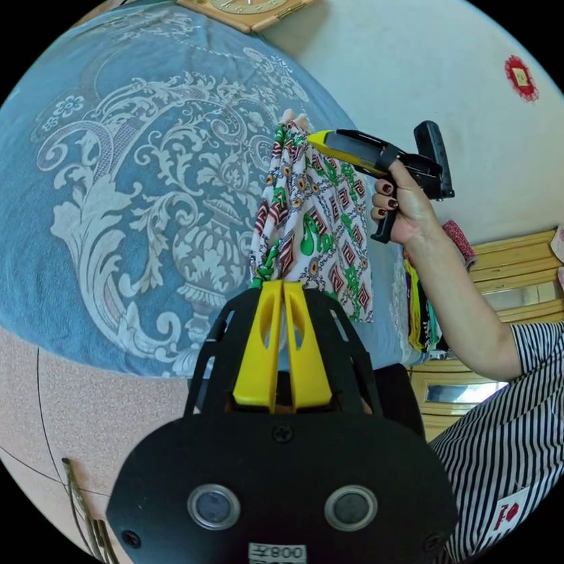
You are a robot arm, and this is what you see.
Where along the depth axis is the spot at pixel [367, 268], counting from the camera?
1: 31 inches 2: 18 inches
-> 2
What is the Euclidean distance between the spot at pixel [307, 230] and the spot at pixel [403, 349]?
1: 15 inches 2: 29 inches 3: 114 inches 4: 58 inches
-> 2
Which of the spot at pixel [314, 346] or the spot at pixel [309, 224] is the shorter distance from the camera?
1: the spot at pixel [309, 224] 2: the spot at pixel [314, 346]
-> 2
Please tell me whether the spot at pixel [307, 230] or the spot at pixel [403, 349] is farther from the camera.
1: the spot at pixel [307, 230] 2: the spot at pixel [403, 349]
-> 2
